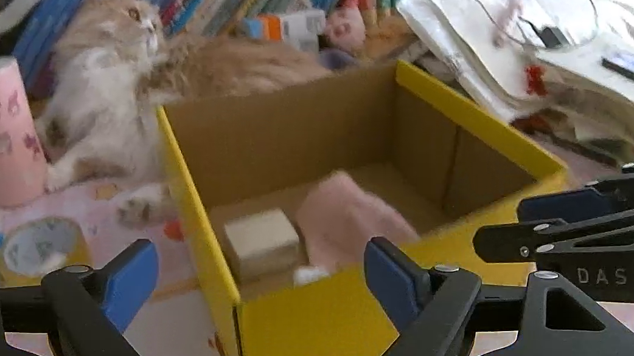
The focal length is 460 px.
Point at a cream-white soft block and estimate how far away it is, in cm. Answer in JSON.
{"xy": [265, 245], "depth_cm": 34.2}
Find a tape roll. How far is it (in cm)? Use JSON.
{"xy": [39, 248], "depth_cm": 37.9}
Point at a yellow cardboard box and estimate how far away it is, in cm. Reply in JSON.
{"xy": [444, 163], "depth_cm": 39.0}
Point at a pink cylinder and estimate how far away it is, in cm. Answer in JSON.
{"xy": [11, 163], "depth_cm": 45.9}
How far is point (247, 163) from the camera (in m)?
0.417
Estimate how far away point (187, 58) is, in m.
0.534
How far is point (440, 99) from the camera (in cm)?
37.5
